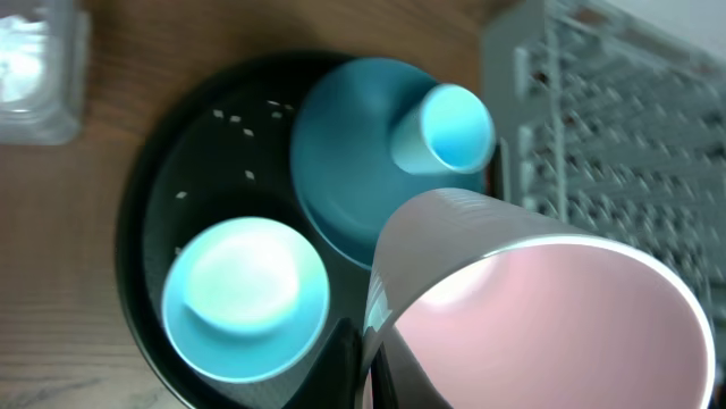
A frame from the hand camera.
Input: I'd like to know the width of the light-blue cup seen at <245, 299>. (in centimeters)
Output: I'd put it at 12.0 cm.
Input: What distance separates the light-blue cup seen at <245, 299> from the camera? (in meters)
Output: Roughly 0.313 m.
